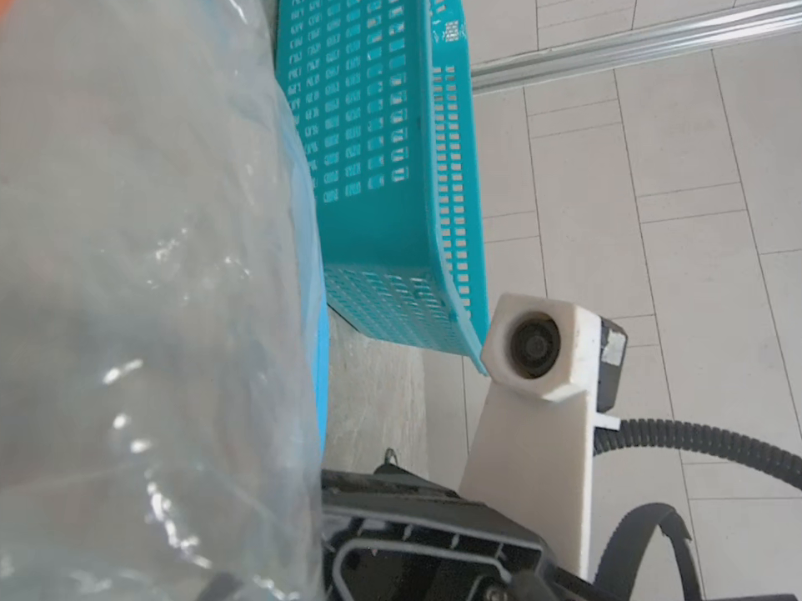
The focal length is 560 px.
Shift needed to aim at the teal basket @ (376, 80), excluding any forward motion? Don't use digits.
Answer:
Left one millimetre and up forty millimetres.
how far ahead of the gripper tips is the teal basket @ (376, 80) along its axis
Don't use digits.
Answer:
Two hundred forty-seven millimetres.
